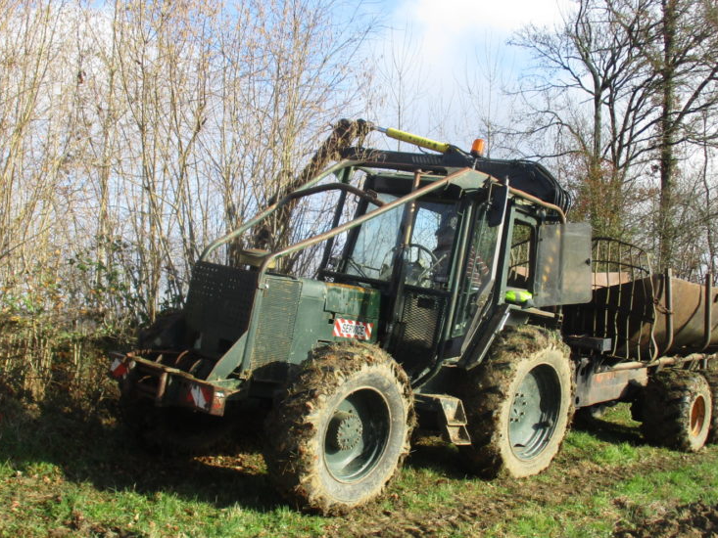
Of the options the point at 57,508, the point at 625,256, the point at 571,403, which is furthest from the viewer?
the point at 625,256

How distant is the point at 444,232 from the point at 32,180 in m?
3.60

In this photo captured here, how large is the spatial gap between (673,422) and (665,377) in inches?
22.2

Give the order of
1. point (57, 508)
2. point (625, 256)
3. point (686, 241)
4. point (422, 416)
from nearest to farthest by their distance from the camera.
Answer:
point (57, 508)
point (422, 416)
point (625, 256)
point (686, 241)

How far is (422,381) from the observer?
5.78m

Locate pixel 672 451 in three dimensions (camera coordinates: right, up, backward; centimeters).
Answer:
(339, -198, -785)

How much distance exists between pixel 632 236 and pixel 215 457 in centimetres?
1138

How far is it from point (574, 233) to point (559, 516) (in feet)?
9.01

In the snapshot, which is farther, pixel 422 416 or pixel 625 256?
pixel 625 256

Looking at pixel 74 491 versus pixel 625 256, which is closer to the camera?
pixel 74 491

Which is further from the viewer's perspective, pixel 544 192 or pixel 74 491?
pixel 544 192

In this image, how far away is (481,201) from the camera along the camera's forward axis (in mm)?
5971

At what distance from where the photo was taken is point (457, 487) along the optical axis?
5631mm

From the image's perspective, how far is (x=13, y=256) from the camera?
6287mm

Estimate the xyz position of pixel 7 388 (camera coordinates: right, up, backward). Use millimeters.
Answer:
(-2993, -1021, -6190)

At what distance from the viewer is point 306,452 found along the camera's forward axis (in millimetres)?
4329

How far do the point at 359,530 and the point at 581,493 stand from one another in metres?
2.26

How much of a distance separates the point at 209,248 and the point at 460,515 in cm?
258

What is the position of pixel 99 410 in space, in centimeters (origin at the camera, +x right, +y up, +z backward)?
(-231, -126, -648)

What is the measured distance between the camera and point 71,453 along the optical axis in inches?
222

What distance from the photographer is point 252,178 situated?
7.92 meters

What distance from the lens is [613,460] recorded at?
715 centimetres

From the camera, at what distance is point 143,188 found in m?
7.49
